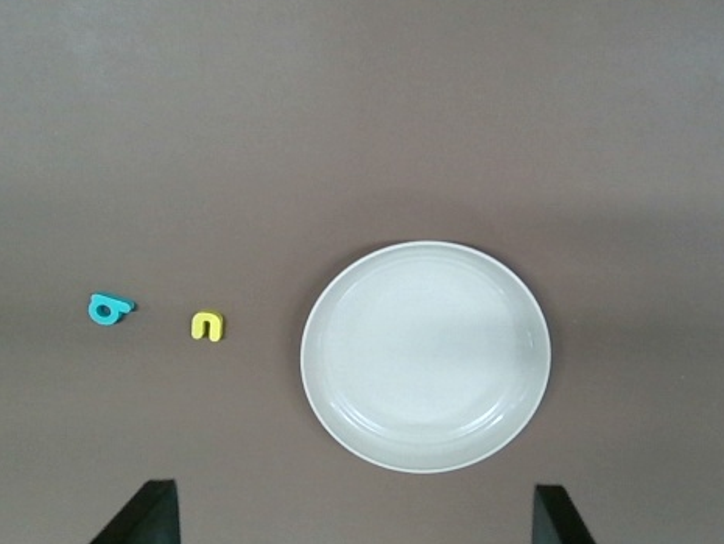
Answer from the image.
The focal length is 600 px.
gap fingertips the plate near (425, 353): 334 mm.
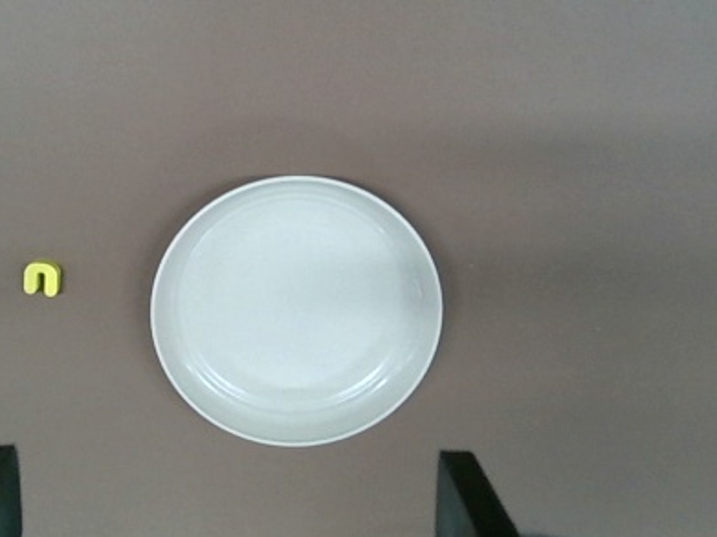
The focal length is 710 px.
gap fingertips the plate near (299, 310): 339 mm.
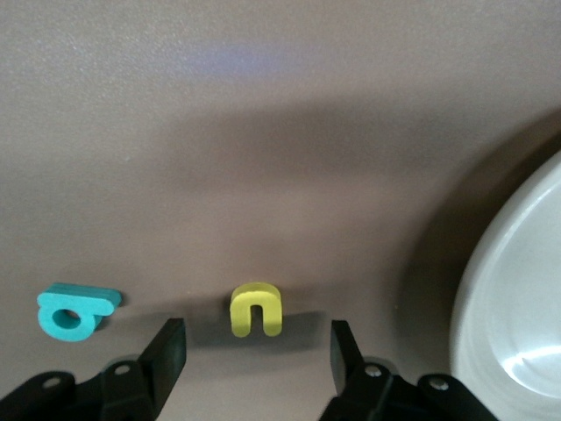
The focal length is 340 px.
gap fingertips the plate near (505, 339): 119 mm.
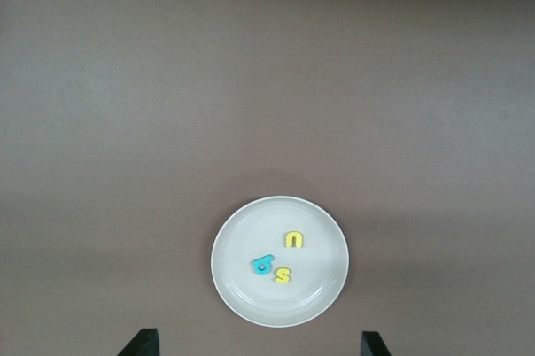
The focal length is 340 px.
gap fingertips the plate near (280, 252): 346 mm.
